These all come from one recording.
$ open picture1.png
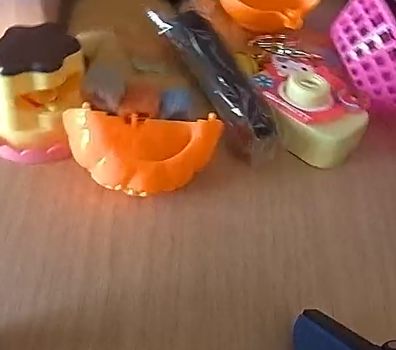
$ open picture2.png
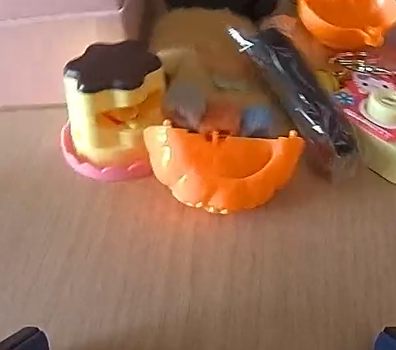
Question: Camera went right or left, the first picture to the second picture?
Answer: left

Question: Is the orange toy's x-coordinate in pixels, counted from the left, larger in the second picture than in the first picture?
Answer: yes

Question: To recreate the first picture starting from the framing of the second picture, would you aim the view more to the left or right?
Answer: right

